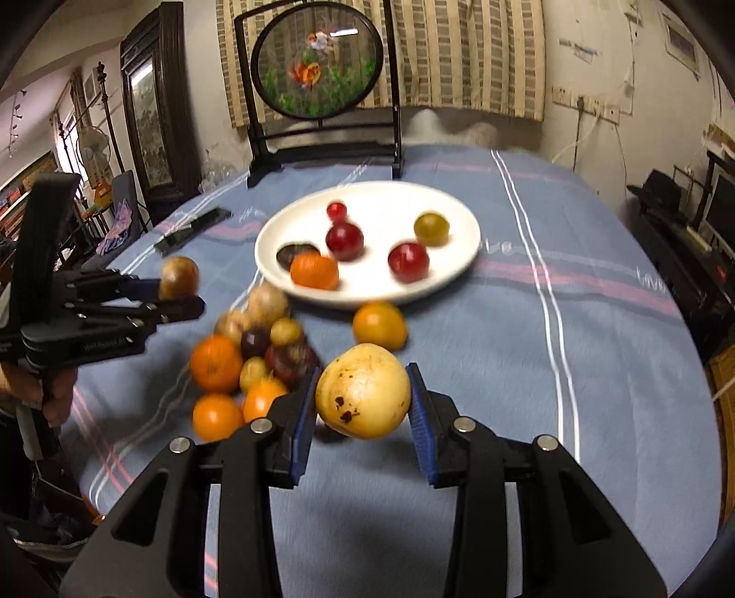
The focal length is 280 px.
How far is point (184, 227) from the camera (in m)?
0.447
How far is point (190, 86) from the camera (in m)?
1.073
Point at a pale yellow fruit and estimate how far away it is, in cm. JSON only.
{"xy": [363, 391], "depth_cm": 8.9}
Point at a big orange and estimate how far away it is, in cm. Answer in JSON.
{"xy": [215, 364], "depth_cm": 18.3}
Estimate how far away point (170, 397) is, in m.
0.196
